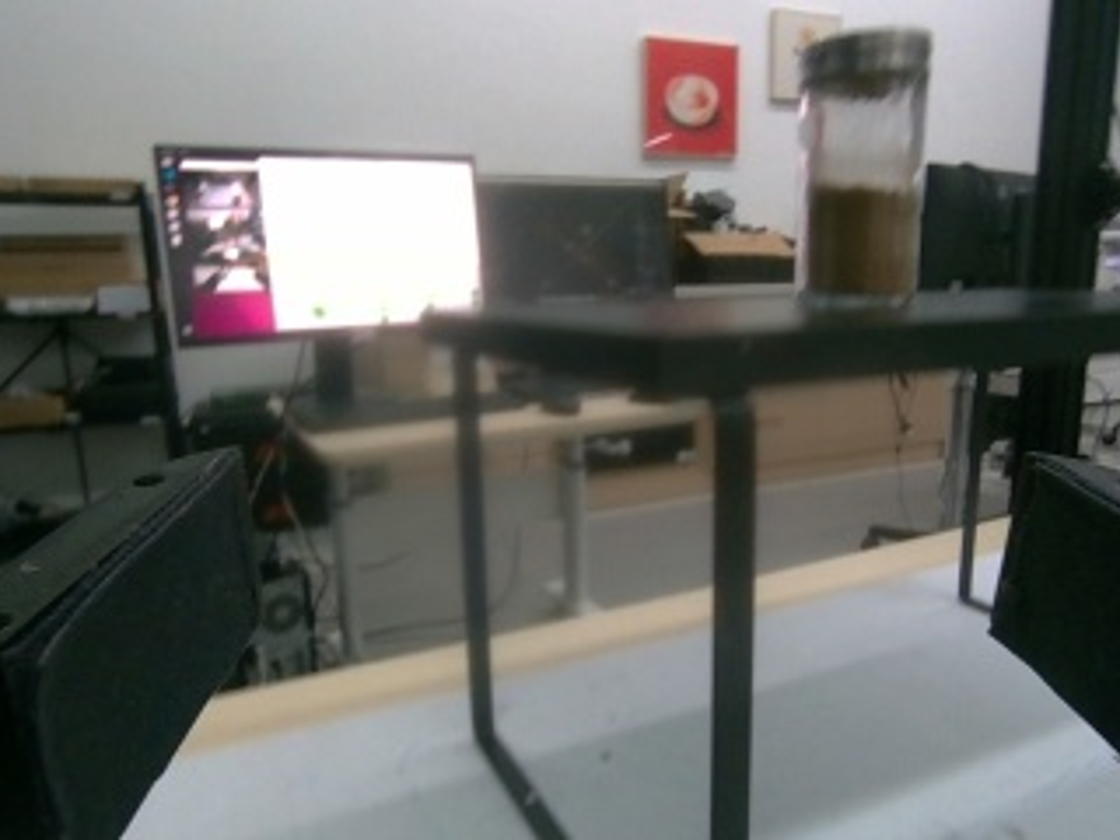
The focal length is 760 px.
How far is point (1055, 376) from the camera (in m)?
1.352
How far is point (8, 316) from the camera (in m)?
2.444
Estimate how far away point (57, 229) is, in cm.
264.4
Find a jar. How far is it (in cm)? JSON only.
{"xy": [862, 166], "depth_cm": 29.3}
